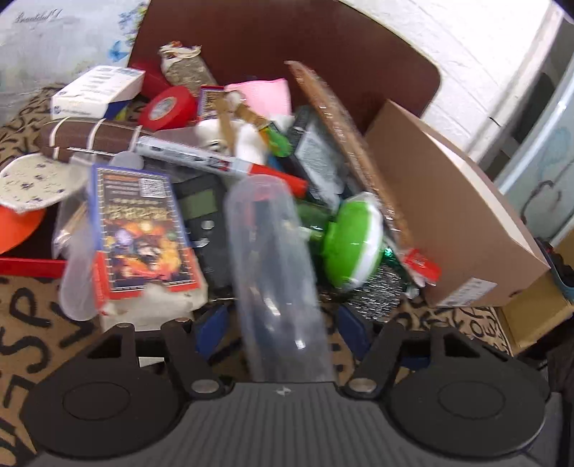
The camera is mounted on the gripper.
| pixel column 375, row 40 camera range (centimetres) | 29.7 |
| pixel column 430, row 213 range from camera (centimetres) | 26.4 |
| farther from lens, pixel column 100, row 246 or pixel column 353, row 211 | pixel column 353, row 211 |
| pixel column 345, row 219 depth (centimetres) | 17.9 |
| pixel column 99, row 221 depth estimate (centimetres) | 11.3 |
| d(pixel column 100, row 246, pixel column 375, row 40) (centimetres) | 42.7 |
